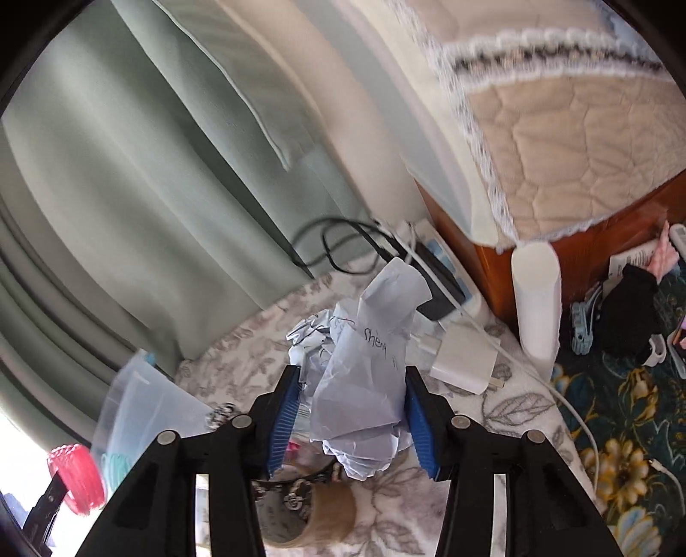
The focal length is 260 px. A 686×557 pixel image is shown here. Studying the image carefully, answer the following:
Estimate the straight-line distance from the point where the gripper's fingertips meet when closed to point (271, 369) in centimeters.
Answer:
27.8

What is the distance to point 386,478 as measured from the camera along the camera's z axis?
0.625ft

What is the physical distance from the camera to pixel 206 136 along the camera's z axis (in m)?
0.247

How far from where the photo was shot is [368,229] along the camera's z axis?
0.685 feet

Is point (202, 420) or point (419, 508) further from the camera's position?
point (202, 420)

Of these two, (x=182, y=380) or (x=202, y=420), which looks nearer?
(x=202, y=420)

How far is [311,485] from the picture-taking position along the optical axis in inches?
6.24

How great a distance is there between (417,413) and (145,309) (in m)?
0.542

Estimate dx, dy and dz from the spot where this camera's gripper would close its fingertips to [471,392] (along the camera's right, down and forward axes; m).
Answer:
(0.107, 0.044, 0.072)

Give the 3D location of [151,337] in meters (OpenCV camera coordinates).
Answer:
(-0.451, 0.084, 0.478)

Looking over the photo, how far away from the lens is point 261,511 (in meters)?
0.177

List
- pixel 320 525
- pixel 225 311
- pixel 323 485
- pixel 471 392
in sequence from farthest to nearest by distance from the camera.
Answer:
pixel 225 311 → pixel 471 392 → pixel 323 485 → pixel 320 525

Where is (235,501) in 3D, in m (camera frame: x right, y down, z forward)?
(-0.025, 0.045, 0.042)

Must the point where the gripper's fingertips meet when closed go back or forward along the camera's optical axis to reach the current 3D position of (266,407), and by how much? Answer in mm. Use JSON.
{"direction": "back", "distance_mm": 48}

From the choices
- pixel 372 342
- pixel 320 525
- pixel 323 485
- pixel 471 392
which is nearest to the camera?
pixel 372 342

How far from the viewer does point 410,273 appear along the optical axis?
13.1 cm

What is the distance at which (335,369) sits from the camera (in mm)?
100

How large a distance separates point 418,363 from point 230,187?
1.018 feet

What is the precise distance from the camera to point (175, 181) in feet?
0.867

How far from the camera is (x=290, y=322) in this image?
1.387 feet

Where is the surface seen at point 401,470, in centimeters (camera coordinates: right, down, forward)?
(4.7, 14.6, 18.9)

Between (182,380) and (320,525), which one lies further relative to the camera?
(182,380)

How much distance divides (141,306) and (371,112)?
20.88 inches

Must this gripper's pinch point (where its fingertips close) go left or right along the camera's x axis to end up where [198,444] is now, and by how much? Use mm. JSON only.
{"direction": "left", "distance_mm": 48}

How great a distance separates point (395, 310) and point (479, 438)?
73 millimetres

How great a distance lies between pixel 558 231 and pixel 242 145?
345 mm

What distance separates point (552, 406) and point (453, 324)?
0.386 ft
